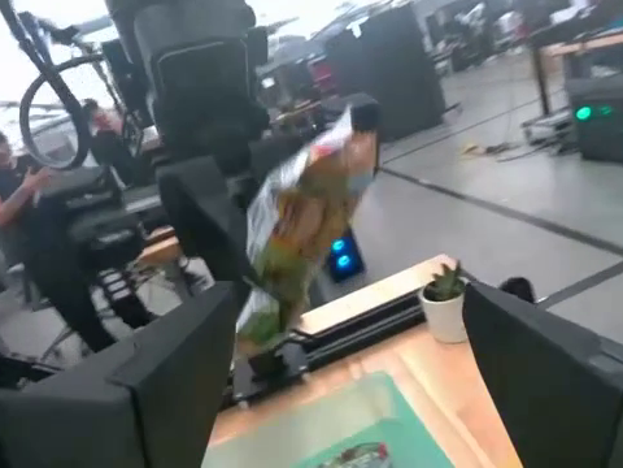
- Point 543,134 farther than the held bar at pixel 305,215 by, in meters?
- approx. 3.90m
- Point 451,90 farther than point 380,267 by, in meters?
- approx. 2.84m
- Point 499,174 farther than point 123,157 by, in meters?
- approx. 3.46m
- the camera and point 570,65 less than 2m apart?
- no
- Please compute the straight-line distance between point 334,161 and the held bar at pixel 305,215. In meters, please.
- approx. 0.02m
